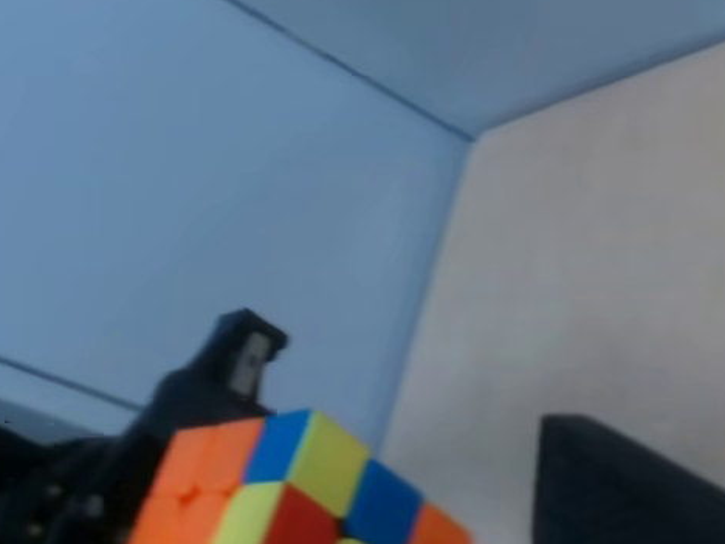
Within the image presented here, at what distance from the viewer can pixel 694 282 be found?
0.490 m

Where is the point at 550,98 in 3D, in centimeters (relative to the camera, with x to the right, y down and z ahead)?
(13.9, -12.8, 70.3)

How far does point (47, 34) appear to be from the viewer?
680mm

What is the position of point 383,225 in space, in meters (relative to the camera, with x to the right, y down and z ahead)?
(0.017, -0.038, 0.778)

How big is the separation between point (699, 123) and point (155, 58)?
1.282 feet

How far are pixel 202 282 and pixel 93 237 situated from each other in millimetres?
85

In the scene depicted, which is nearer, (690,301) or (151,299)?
(690,301)

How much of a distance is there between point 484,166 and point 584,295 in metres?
0.220

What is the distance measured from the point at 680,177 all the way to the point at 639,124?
6.9 centimetres

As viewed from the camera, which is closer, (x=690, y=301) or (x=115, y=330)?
(x=690, y=301)

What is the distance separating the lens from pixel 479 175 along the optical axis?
2.504ft

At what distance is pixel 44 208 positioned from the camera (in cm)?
67.2

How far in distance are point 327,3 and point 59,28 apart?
0.192m

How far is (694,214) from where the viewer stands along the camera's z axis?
1.680 feet

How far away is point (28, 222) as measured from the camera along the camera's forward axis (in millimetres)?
668

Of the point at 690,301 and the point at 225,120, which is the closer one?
the point at 690,301

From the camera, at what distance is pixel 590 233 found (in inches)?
23.17

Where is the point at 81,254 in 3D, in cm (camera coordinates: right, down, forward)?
(-20.1, -1.2, 68.1)

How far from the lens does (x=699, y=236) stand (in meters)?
0.501

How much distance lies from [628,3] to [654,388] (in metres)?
0.235

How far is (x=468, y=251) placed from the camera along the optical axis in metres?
0.723
